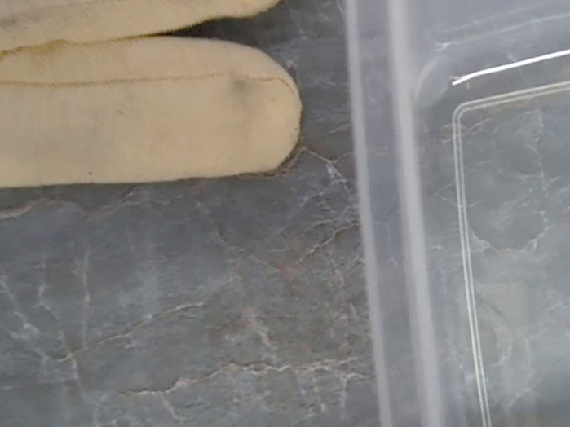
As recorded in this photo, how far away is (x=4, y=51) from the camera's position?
0.171m

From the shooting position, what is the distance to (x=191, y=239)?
0.559 ft

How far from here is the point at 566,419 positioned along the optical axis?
148 mm

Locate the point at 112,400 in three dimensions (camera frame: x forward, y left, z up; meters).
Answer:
(0.175, 0.047, -0.051)

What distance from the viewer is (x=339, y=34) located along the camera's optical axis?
6.41 inches

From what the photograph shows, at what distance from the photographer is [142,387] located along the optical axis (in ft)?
0.567

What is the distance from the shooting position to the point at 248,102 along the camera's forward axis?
0.153 meters

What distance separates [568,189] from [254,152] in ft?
0.299

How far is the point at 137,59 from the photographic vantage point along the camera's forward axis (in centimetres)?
16.4

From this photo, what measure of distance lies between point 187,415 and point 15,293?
0.058 m

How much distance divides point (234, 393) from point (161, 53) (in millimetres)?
91

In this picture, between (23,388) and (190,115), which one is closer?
(190,115)

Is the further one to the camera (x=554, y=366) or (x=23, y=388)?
(x=23, y=388)

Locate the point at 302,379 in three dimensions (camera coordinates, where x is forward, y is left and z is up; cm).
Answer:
(16.4, -0.6, -4.6)

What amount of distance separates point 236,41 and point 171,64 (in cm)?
1.9

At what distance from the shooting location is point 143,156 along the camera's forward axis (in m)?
0.163

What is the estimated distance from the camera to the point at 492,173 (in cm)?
15.4

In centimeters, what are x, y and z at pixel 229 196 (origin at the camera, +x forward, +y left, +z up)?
(16.9, 1.4, 0.4)

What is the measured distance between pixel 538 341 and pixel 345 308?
0.059 meters

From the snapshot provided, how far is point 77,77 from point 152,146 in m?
0.026
